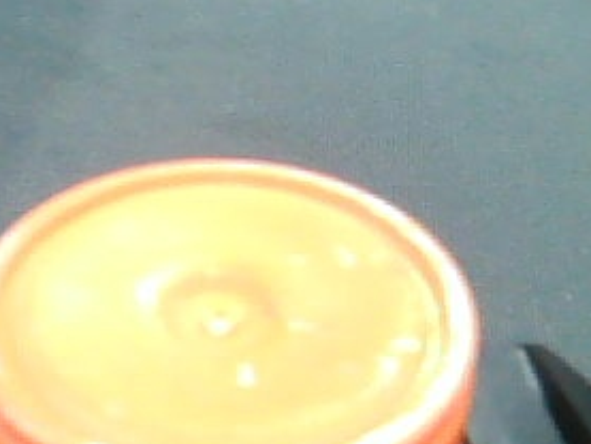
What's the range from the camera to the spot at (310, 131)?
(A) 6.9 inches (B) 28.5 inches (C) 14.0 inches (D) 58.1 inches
B
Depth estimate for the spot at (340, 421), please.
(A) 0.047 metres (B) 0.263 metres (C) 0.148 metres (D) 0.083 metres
D
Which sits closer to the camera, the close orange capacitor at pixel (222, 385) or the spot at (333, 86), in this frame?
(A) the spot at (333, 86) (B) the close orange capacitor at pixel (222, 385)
B
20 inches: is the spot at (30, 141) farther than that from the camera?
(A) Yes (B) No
A
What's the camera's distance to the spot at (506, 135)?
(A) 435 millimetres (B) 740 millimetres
B
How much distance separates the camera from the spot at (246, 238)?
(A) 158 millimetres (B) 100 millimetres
B
